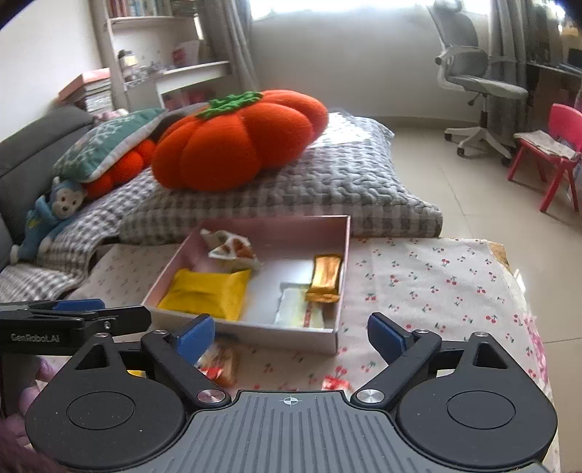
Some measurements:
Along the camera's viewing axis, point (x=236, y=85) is 71.0 inches out.
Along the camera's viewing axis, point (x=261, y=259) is 16.4 inches out.
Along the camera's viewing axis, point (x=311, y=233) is 16.5 inches out.
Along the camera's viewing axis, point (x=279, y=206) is 17.4 inches out.
